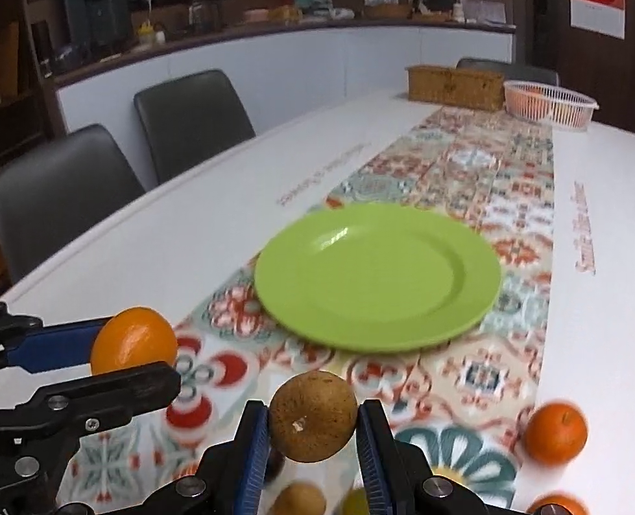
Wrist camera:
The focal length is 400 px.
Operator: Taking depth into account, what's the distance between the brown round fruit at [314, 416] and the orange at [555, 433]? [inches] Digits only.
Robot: 6.4
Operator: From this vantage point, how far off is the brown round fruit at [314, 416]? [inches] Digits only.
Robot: 4.0
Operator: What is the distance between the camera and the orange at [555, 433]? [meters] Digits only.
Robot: 0.179
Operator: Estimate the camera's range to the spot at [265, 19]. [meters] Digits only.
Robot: 1.699
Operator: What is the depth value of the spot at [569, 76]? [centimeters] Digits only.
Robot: 176.3
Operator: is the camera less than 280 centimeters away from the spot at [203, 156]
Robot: yes
